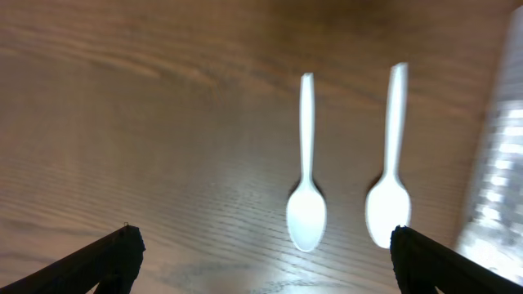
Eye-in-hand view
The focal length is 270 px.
Which way to the spoon at (306, 205) from the tool tip, left or right?
Answer:
Right for the spoon at (306, 205).
Find the distance between the spoon at (306, 205) and the camera. Give it in centimetres.
Answer:
Estimated at 26.2 centimetres.
